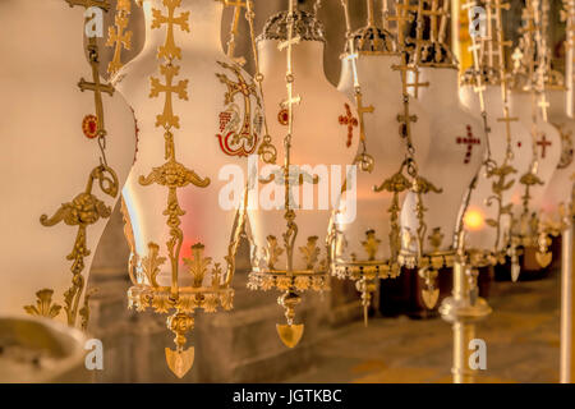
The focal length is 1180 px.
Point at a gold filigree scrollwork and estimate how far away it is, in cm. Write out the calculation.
Pixel: (82, 220)
Edge pixels: (68, 324), (100, 165)
Span in the image = sqrt((100 - 68)**2 + (324 - 165)**2) = 162 px
Physical span ~ 19.2 cm
Distance from the camera = focal length * physical span / span in the image = 1180 * 19.2 / 162 = 139.9 cm
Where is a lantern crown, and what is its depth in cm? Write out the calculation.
Pixel: (300, 27)
Edge pixels: (263, 27), (323, 28)
Span in the image = sqrt((323 - 263)**2 + (28 - 27)**2) = 60 px
Physical span ~ 9.0 cm
Distance from the camera = focal length * physical span / span in the image = 1180 * 9.0 / 60 = 177.0 cm
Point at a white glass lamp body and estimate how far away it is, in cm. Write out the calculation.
Pixel: (304, 150)
Edge pixels: (297, 270), (309, 40)
Span in the image = sqrt((309 - 297)**2 + (270 - 40)**2) = 230 px
Physical span ~ 33.5 cm
Distance from the camera = focal length * physical span / span in the image = 1180 * 33.5 / 230 = 171.9 cm
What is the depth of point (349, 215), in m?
1.958
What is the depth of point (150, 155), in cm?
152.6
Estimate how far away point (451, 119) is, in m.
2.093
